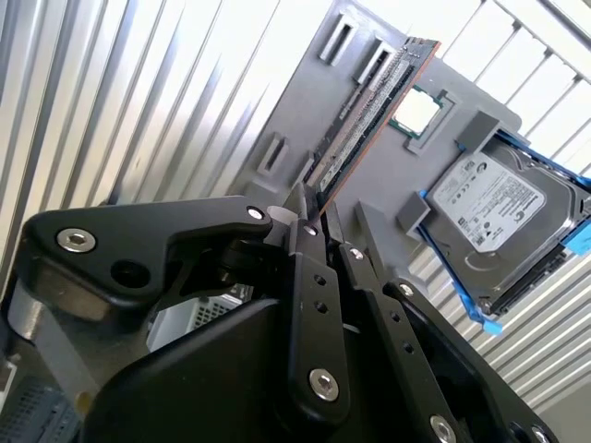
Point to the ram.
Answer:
(370, 112)

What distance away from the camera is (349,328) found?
0.305ft

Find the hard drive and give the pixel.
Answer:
(489,212)

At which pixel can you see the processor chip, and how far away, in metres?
(421, 114), 0.319 metres

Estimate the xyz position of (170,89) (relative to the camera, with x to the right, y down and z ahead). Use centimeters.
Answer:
(-11.0, -11.7, 32.2)

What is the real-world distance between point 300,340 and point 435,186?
319mm

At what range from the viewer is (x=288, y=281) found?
8.9cm

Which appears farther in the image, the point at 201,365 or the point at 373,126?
the point at 373,126

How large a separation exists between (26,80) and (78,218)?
336mm

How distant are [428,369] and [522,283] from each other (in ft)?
0.675

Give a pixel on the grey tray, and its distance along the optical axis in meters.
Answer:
(305,92), 0.322 meters

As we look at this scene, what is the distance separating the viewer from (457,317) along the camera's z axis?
46.0 cm

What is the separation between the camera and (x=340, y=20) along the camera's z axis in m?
0.272

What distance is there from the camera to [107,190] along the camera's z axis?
36.9cm

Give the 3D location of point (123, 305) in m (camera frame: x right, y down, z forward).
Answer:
(-0.029, 0.014, 0.061)

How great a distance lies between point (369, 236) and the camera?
1.038ft

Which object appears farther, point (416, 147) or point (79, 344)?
point (416, 147)

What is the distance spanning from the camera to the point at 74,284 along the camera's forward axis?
0.061 metres

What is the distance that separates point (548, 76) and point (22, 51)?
1.504ft

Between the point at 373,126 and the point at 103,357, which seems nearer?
the point at 103,357

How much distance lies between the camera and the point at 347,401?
0.063 m
